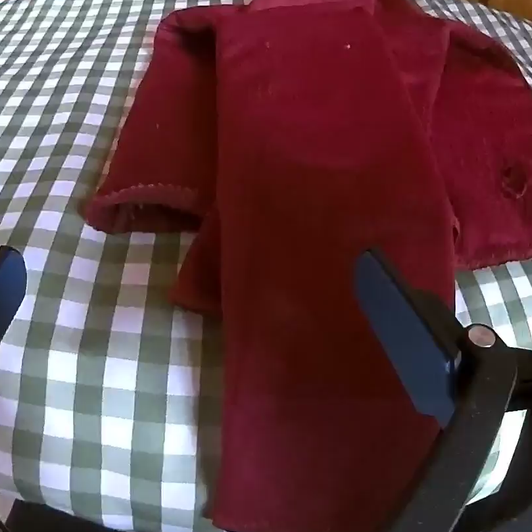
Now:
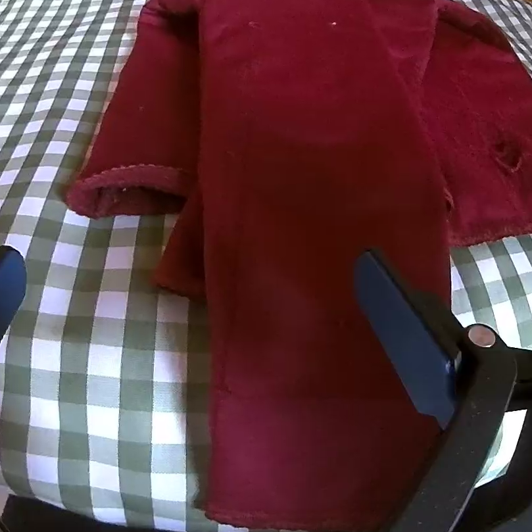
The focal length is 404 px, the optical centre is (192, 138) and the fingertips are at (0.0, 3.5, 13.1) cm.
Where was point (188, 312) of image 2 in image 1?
[202, 328]
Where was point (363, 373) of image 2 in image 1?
[368, 390]
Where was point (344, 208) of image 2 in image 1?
[356, 233]
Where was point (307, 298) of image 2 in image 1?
[318, 319]
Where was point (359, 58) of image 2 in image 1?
[370, 81]
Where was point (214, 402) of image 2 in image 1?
[226, 415]
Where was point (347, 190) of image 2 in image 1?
[359, 215]
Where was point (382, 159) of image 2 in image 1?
[393, 185]
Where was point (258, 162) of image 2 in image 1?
[274, 186]
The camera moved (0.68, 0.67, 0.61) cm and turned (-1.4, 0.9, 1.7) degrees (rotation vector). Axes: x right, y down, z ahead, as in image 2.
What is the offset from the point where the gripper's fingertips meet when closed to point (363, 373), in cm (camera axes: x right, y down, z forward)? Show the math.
In image 1: (368, 390)
Lens distortion: too large to triangulate
Depth ≈ 13.8 cm
Right of the camera ≈ 7.2 cm
Down from the camera ≈ 9.9 cm
From the fingertips = (right, down, depth) - fingertips = (7.2, 9.9, 13.8) - (0.0, 3.5, 13.1) = (7.2, 6.4, 0.7) cm
Between the fingers? no
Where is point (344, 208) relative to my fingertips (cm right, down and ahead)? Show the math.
In image 1: (356, 233)
Lens distortion: too large to triangulate
Depth ≈ 19.1 cm
Right of the camera ≈ 7.7 cm
Down from the camera ≈ 3.5 cm
From the fingertips = (right, down, depth) - fingertips = (7.7, 3.5, 19.1) - (0.0, 3.5, 13.1) = (7.7, 0.0, 6.0) cm
Between the fingers? no
